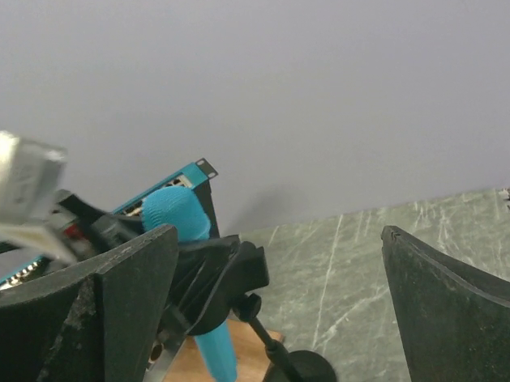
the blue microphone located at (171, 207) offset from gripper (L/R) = Left: 3 inches
